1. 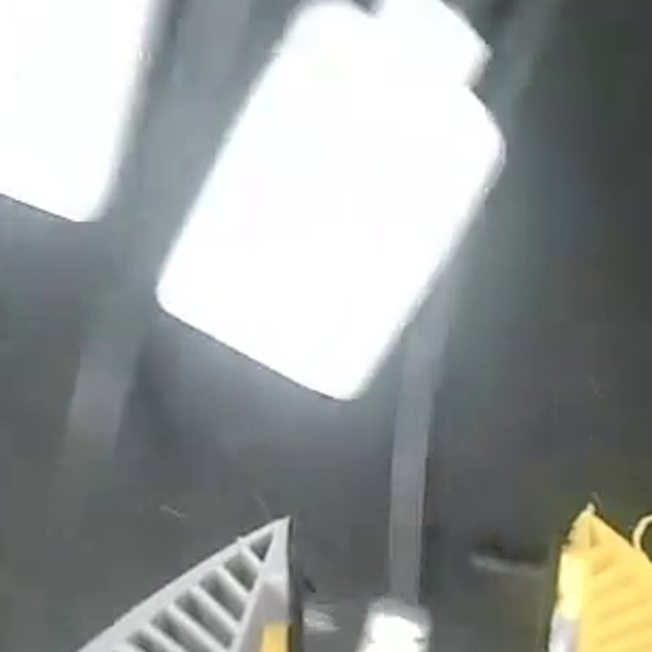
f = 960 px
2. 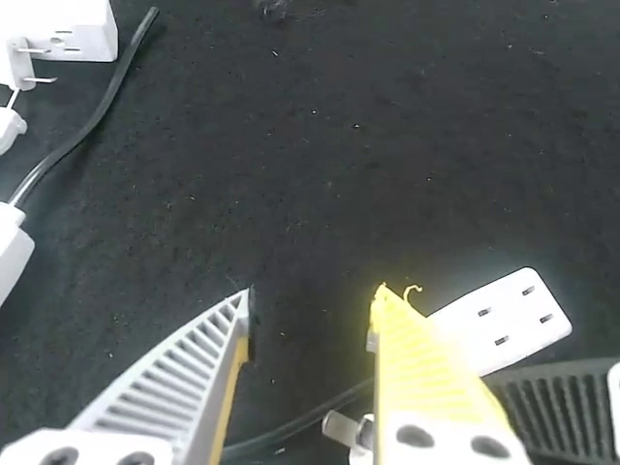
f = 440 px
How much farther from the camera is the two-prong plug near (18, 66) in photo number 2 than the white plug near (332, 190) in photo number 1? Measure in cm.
6.8 centimeters
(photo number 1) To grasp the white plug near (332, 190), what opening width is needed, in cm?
3.5 centimeters
